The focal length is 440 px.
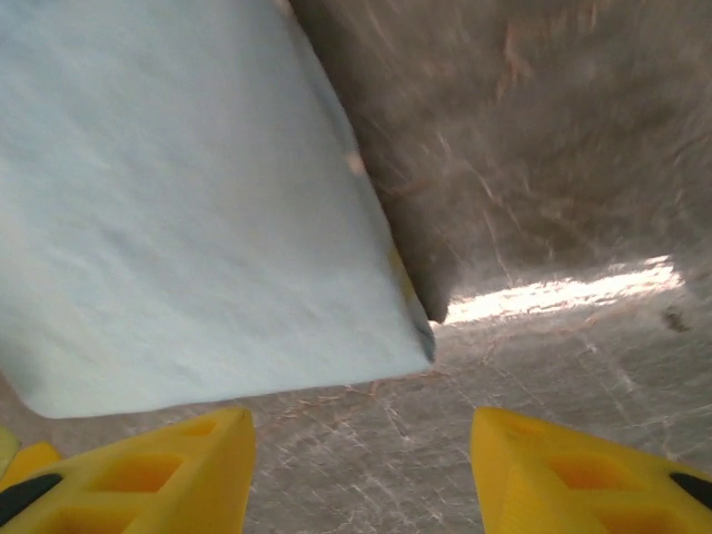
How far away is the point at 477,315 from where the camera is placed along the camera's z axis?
0.12 metres

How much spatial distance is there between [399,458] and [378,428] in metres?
0.02

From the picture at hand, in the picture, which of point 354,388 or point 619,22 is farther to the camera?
point 354,388

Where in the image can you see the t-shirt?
(189, 223)

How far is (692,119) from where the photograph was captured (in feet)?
0.28

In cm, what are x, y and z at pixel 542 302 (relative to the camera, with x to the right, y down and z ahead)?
(4.9, 1.0, 11.6)

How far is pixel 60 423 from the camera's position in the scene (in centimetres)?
27.7

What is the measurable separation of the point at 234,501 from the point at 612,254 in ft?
0.32

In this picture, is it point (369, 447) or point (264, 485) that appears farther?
point (264, 485)

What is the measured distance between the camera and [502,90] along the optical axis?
0.310 ft

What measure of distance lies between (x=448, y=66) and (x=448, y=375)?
0.09m

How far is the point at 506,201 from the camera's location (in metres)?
0.11

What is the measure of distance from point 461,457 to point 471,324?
62mm

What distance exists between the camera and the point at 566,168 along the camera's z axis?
0.320 feet

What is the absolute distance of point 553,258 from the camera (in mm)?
109

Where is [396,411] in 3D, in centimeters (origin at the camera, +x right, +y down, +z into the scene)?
(1.3, 5.4, 15.7)

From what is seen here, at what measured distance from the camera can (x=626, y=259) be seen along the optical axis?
10.3 cm

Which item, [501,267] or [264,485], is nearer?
[501,267]
